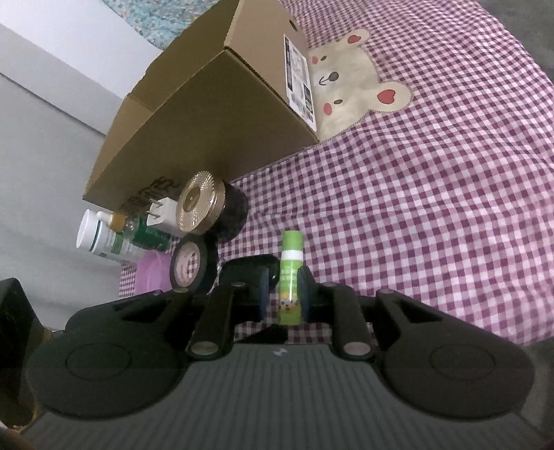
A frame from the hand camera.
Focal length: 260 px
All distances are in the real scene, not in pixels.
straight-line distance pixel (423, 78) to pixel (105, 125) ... 1338 mm.
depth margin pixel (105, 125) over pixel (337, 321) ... 936 mm.
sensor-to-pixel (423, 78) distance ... 173 mm.
